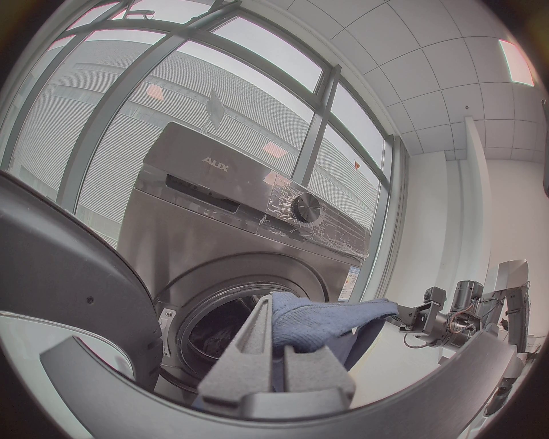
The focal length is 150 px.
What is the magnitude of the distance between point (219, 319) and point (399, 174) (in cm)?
267.1

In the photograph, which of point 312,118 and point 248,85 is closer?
point 248,85

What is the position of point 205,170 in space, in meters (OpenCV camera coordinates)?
(-0.103, -0.072, 0.208)

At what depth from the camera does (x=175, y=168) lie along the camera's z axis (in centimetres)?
18.6

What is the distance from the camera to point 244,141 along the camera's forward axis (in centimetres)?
101.7

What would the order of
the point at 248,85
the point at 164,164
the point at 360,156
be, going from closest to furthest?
the point at 164,164
the point at 248,85
the point at 360,156

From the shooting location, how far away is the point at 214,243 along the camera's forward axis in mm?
229

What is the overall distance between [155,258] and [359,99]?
2.58 m

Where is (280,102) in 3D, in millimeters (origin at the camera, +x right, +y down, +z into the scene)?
(66, -1027, 1113)

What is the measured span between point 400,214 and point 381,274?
0.93m

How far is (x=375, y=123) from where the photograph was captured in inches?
69.18

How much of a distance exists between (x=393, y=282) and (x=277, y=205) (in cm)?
263.2

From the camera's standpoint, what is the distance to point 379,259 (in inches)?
68.10

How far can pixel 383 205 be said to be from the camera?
1.85 meters

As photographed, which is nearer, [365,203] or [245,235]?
[245,235]

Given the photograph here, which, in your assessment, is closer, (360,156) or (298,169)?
(298,169)

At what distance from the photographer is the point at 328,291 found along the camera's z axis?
1.174 ft

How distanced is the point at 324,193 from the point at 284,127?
69.9cm

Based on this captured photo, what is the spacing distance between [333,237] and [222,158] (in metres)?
0.29

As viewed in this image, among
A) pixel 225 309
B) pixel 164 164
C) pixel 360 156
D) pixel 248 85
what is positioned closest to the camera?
pixel 164 164

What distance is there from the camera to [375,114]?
1714 millimetres

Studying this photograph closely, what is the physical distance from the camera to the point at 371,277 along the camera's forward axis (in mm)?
1728

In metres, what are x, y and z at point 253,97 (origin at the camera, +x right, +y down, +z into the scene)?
(-0.165, -0.981, 0.998)
